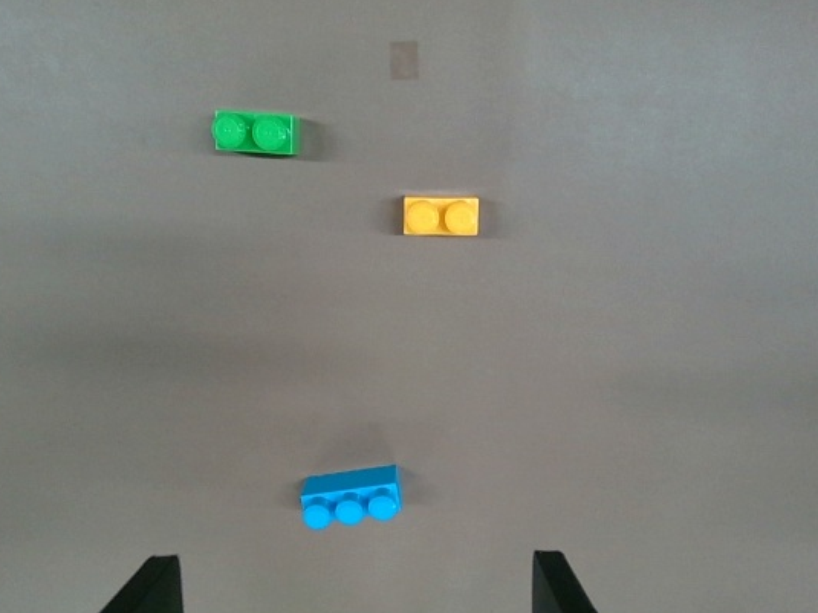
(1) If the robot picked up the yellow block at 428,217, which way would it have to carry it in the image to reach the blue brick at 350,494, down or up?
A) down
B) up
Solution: A
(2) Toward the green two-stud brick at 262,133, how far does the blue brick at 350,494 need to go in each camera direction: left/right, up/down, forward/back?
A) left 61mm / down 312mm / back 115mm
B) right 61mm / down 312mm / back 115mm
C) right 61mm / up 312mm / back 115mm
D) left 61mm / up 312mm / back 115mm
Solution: D
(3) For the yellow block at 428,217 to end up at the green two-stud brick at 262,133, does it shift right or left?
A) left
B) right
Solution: A
